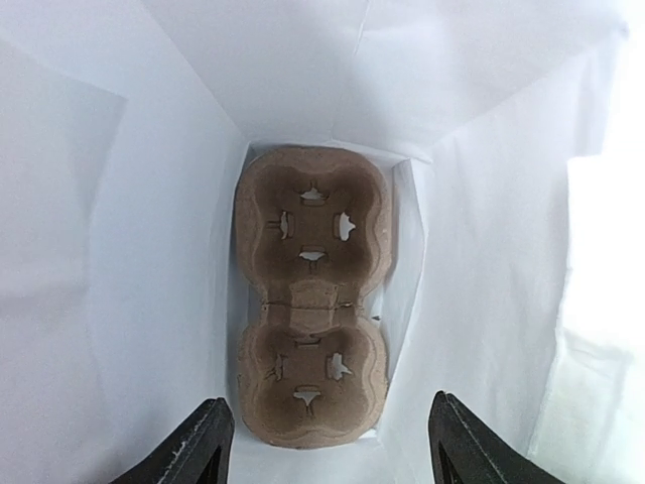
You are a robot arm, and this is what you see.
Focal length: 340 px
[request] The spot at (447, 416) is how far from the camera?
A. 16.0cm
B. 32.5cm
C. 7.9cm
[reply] C. 7.9cm
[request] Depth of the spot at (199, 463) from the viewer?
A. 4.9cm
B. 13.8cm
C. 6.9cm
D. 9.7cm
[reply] C. 6.9cm
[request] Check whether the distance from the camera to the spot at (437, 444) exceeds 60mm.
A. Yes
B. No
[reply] A. Yes
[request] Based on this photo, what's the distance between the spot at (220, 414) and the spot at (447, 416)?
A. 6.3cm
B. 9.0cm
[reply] A. 6.3cm
